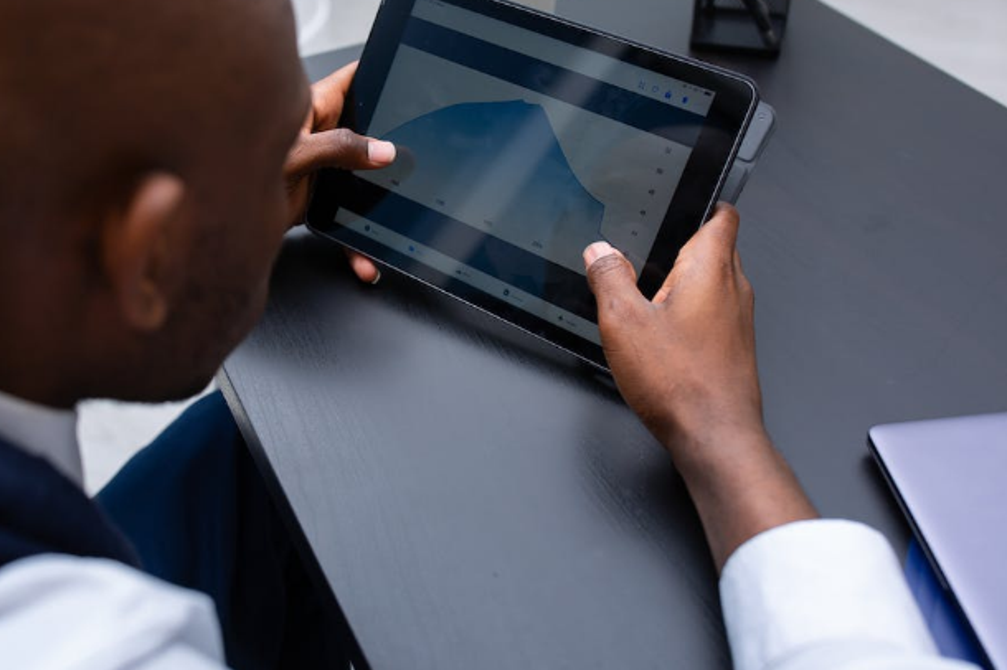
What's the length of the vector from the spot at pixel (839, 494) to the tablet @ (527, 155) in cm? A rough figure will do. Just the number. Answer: 26
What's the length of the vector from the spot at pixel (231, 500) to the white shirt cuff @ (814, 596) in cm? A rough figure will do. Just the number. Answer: 40
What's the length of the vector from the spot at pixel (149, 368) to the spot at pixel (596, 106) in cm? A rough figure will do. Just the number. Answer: 31
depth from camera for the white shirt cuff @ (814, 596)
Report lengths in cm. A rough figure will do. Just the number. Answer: 78
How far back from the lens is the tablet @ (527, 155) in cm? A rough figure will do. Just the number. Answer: 93
